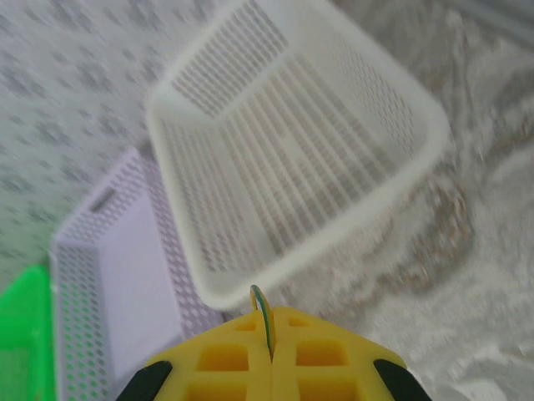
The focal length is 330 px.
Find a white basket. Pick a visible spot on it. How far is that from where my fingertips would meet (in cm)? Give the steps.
Where the fingertips would meet: at (271, 324), depth ≈ 9.3 cm
White basket: at (292, 131), depth ≈ 43.2 cm
Ahead = object depth − fingertip depth = 43.2 − 9.3 = 33.9 cm
Right of the fingertips ≈ 3.1 cm
Down from the fingertips ≈ -12.7 cm
Straight-line distance = √(ahead² + right² + down²) = √(33.9² + 3.1² + (-12.7)²) = 36.3 cm
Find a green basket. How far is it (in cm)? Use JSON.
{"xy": [27, 347], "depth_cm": 66.0}
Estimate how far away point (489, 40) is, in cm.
33.0
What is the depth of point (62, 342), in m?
0.481
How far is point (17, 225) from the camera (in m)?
0.592
